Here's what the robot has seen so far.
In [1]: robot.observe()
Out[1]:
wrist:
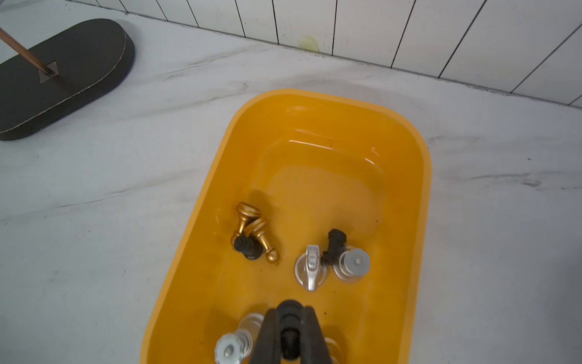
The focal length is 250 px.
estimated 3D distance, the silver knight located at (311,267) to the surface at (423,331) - 115 mm
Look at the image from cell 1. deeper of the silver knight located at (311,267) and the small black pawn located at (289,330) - the silver knight
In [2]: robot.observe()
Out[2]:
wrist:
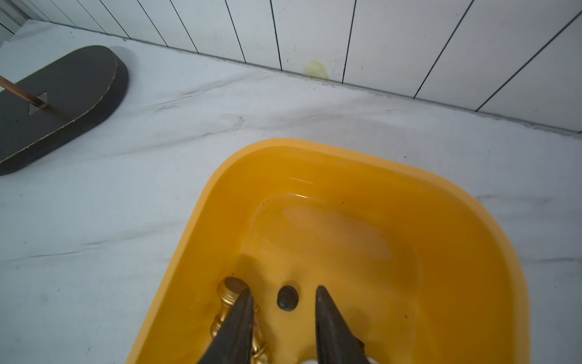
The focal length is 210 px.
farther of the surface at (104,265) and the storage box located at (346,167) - the surface at (104,265)
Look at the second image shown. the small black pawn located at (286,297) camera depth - 150 mm
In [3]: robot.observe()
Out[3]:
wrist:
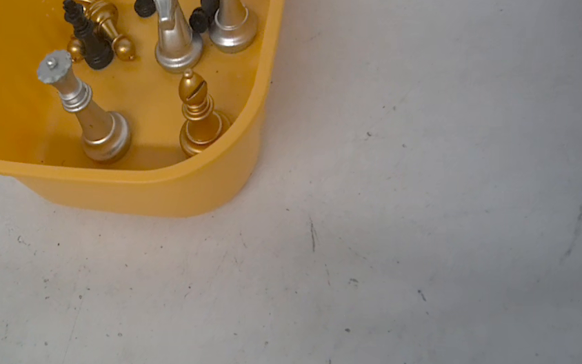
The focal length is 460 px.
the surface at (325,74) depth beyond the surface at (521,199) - 38 mm
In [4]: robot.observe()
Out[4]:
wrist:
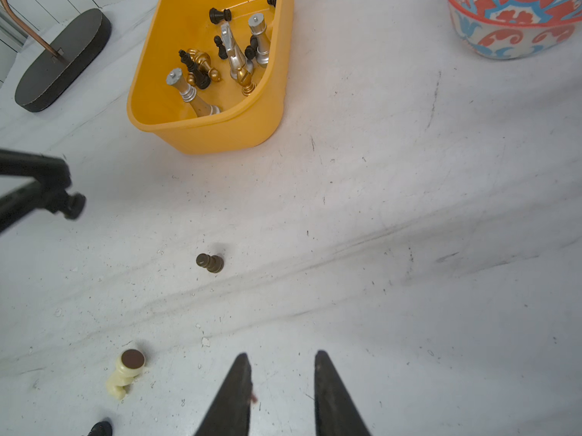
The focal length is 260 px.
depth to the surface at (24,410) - 256 mm
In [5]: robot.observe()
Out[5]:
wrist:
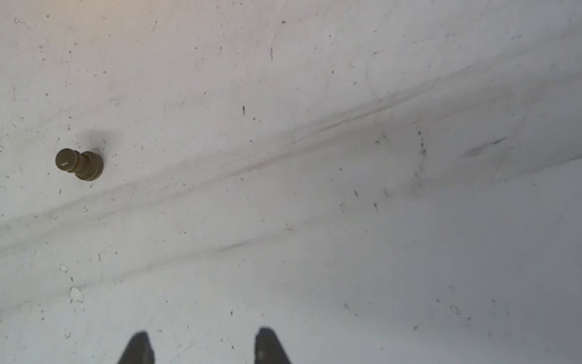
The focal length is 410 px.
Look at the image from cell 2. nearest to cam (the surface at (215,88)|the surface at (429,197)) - the surface at (429,197)
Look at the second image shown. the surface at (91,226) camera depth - 197 mm
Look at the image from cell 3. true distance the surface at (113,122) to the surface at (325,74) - 122 mm
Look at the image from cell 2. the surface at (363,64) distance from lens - 208 mm
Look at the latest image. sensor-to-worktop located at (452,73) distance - 201 mm
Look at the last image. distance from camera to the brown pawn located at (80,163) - 198 mm
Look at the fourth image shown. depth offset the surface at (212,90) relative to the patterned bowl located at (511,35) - 137 mm
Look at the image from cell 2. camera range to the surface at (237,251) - 168 mm
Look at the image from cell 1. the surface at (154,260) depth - 246 mm
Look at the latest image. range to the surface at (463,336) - 188 mm
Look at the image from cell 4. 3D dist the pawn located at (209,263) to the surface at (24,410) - 258 mm
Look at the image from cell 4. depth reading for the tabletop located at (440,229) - 202 mm
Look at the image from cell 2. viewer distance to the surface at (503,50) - 159 mm
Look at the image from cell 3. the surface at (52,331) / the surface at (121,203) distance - 76 mm
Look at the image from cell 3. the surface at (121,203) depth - 222 mm
